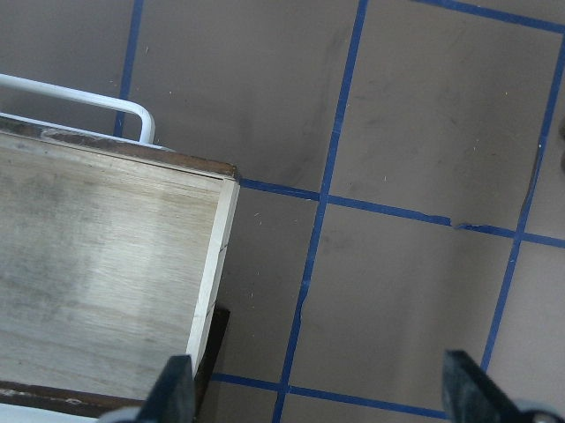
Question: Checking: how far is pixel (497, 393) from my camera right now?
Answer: The camera sees pixel (497, 393) at a depth of 11.4 centimetres.

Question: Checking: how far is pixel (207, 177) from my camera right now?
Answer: The camera sees pixel (207, 177) at a depth of 32.5 centimetres.

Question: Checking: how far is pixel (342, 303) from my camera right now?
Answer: The camera sees pixel (342, 303) at a depth of 49.0 centimetres.

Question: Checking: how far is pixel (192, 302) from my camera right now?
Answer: The camera sees pixel (192, 302) at a depth of 36.1 centimetres.

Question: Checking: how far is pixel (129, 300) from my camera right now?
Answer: The camera sees pixel (129, 300) at a depth of 35.9 centimetres.

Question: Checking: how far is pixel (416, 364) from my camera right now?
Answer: The camera sees pixel (416, 364) at a depth of 50.0 centimetres.

